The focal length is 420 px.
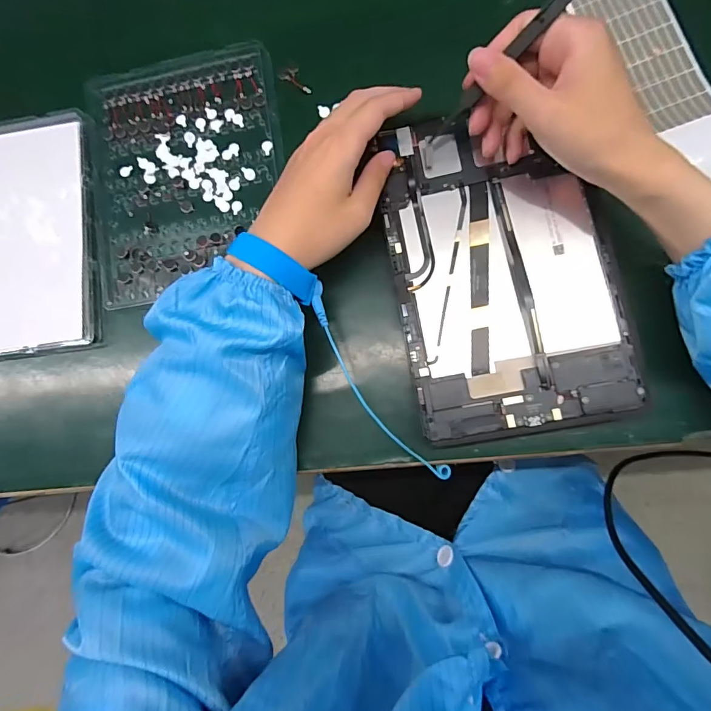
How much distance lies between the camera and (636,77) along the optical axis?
1.085ft

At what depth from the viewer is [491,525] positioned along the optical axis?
43.3 centimetres

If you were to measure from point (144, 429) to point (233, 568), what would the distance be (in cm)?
10.8

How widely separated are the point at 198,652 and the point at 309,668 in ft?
0.228

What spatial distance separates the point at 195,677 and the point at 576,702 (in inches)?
8.25

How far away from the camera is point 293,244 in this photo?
0.276 metres

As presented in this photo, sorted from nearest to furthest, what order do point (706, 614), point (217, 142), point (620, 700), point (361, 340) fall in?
point (620, 700)
point (361, 340)
point (217, 142)
point (706, 614)

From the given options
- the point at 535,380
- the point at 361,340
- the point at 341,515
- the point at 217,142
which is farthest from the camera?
the point at 341,515

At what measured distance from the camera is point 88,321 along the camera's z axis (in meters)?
0.359

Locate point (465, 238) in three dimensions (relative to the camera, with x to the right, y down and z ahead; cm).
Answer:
(8.1, -8.6, 31.2)

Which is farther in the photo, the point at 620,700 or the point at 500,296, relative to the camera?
the point at 500,296

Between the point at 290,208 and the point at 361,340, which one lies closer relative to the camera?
the point at 290,208

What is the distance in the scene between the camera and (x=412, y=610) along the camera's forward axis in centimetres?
35.2

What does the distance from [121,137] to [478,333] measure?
35.7cm

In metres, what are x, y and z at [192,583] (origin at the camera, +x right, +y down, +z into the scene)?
(-0.103, 0.143, 0.265)

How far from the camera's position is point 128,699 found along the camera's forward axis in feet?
0.731

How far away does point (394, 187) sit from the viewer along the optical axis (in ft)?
1.051

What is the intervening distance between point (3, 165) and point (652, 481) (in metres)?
1.241

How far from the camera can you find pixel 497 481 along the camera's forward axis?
0.459 m

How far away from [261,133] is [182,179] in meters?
0.078

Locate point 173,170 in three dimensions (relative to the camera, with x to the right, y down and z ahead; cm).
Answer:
(-16.0, -16.3, 37.2)

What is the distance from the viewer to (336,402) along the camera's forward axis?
1.123 ft

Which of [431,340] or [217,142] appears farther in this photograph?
[217,142]
